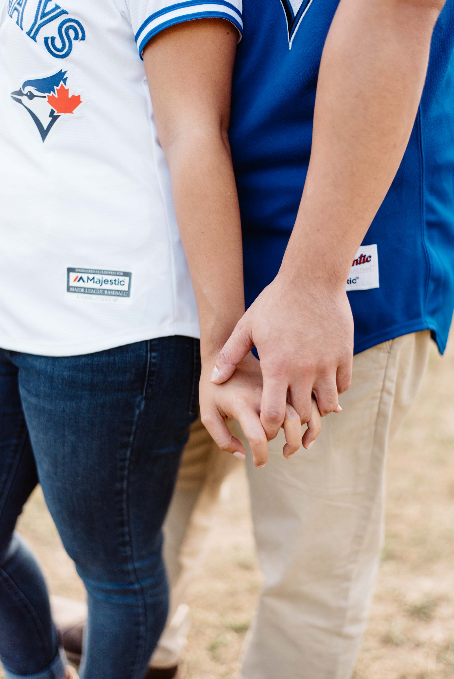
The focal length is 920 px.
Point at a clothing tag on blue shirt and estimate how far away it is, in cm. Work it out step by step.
Position in the image: (364, 269)
Edges: (358, 289), (371, 245)
Span in the image = √((371 − 358)² + (289 − 245)²) = 46 px
Actual span ≈ 5.2 cm
Depth = focal length × actual span / span in the image = 920 × 5.2 / 46 = 104.0 cm
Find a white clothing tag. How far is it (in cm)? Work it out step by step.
Position in the image: (98, 284)
Edges: (66, 281), (130, 288)
Span in the image = √((130 − 66)² + (288 − 281)²) = 64 px
Actual span ≈ 7.0 cm
Depth = focal length × actual span / span in the image = 920 × 7.0 / 64 = 100.6 cm
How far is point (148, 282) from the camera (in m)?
1.01
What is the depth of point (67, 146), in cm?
99.3
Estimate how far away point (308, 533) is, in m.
1.15
